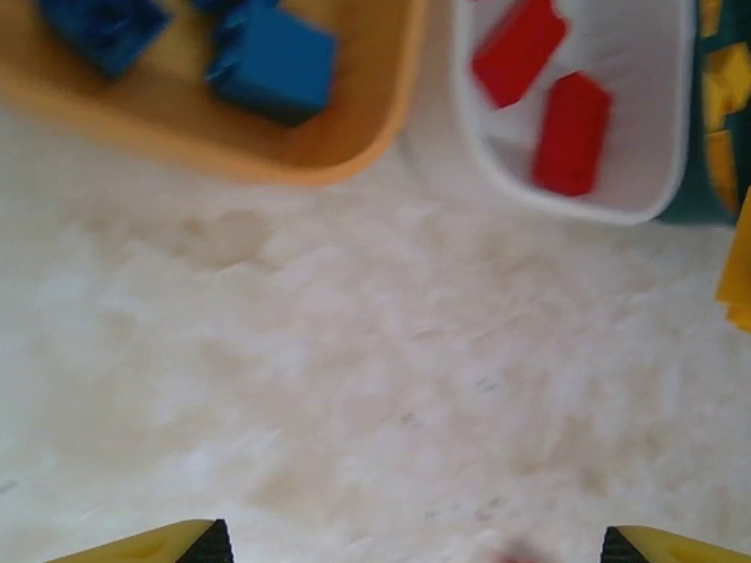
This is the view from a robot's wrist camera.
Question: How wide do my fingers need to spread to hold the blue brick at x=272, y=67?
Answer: 4.9 cm

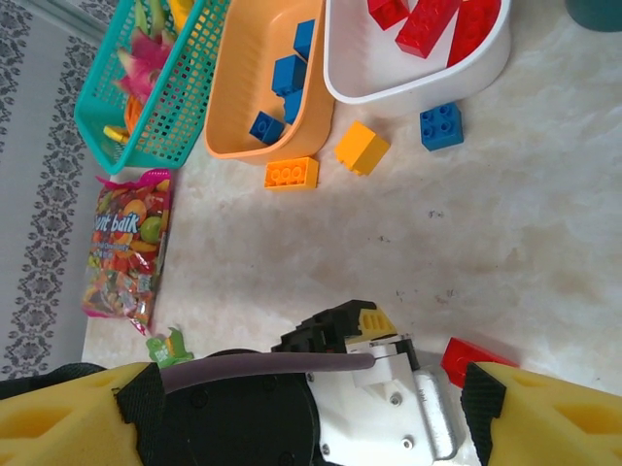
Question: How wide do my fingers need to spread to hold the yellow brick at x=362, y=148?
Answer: 4.2 cm

